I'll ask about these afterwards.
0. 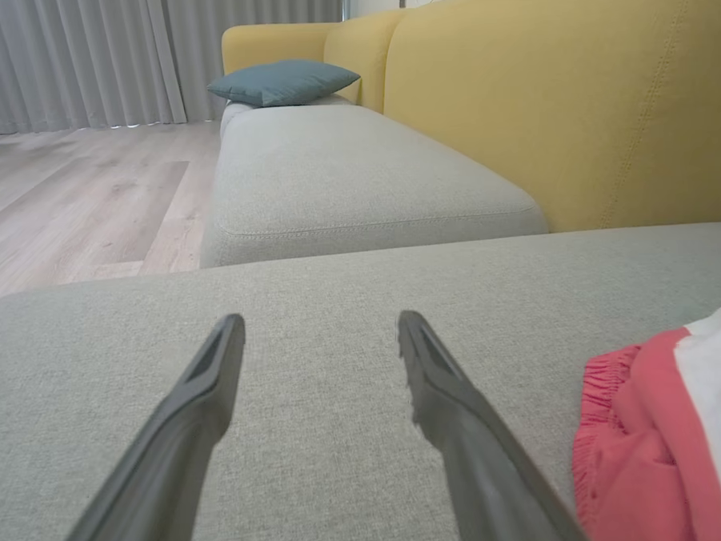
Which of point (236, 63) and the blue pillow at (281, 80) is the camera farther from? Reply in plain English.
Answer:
Between point (236, 63) and the blue pillow at (281, 80), the object deeper in the scene is point (236, 63).
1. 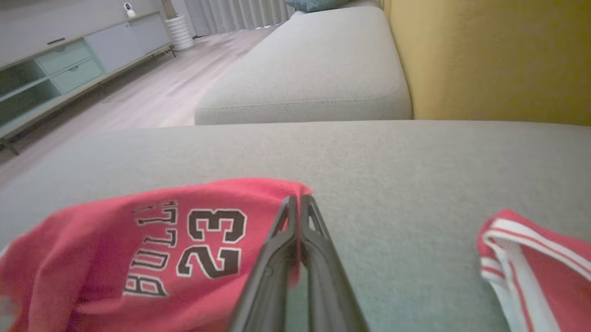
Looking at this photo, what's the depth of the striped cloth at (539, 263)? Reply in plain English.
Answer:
The camera is separated from the striped cloth at (539, 263) by 0.12 m.
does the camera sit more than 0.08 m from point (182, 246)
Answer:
Yes
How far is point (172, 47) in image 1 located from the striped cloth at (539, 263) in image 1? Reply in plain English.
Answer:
Point (172, 47) in image 1 and the striped cloth at (539, 263) in image 1 are 3.58 m apart.
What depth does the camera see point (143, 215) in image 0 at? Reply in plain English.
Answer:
Point (143, 215) in image 0 has a depth from the camera of 1.46 m.
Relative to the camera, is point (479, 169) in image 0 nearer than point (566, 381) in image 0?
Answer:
No
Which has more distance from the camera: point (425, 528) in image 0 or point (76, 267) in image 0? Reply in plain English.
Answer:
Of point (76, 267) in image 0 and point (425, 528) in image 0, the one farther from the camera is point (76, 267) in image 0.
